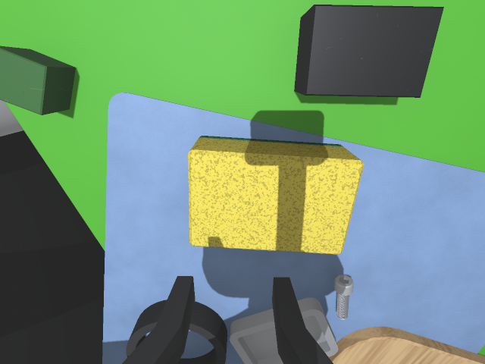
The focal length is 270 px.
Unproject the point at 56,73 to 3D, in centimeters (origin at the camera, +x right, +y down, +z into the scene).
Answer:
(-11.2, -6.5, 16.0)

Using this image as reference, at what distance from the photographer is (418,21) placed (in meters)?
0.133

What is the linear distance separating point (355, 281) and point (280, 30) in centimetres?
21.4

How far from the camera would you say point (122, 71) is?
0.177 meters

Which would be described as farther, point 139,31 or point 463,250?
point 463,250

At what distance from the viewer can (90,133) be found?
0.193m

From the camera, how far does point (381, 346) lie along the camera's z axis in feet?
0.882

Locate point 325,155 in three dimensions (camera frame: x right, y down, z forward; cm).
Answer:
(5.0, -1.6, 16.2)

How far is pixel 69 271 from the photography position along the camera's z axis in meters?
0.574

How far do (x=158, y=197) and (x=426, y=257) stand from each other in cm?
23.2

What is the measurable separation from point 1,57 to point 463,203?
0.326 meters

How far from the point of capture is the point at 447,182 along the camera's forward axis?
7.99 inches

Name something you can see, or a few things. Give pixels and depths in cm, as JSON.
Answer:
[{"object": "block", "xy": [34, 80], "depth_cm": 15.3}, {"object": "bolt", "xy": [342, 294], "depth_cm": 22.8}, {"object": "tray", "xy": [266, 339], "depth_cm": 26.7}, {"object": "box", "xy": [365, 50], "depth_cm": 13.8}, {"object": "sponge", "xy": [271, 194], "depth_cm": 16.4}]

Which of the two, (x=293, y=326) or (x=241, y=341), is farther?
(x=241, y=341)

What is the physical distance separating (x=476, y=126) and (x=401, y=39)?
4.12 inches

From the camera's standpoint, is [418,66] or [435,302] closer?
[418,66]

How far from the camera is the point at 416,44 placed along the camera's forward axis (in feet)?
0.448

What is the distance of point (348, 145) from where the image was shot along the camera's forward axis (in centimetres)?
19.3
